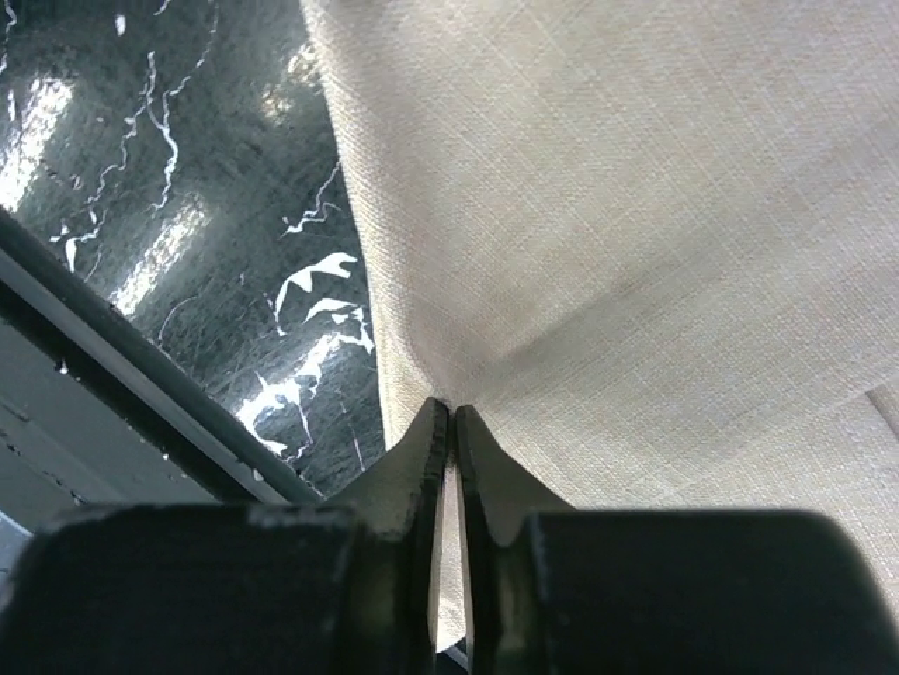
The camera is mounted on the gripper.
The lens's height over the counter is thirteen centimetres.
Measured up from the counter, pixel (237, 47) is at zero centimetres.
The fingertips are two centimetres off the counter.
